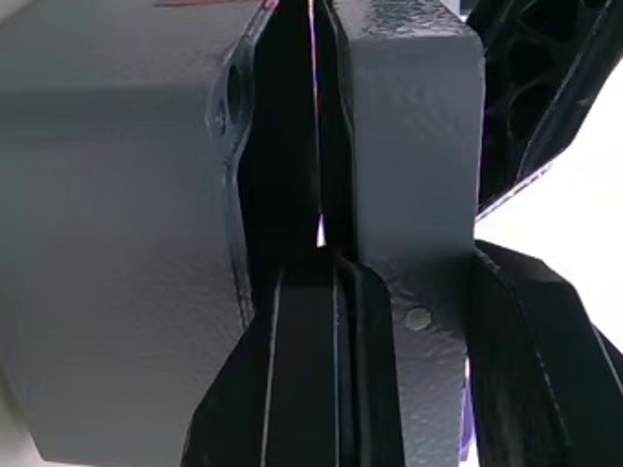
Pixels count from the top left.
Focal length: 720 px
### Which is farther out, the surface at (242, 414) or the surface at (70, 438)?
the surface at (70, 438)

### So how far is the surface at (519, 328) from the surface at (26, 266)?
0.059 m

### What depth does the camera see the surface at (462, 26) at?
0.086 m

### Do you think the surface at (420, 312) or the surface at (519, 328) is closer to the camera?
the surface at (519, 328)

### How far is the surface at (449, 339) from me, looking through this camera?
0.099 m

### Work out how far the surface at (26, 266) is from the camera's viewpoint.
0.090 m

